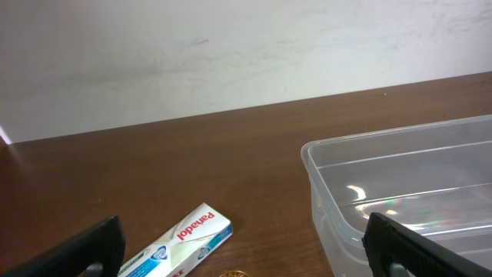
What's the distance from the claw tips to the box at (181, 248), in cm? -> 19.0 cm
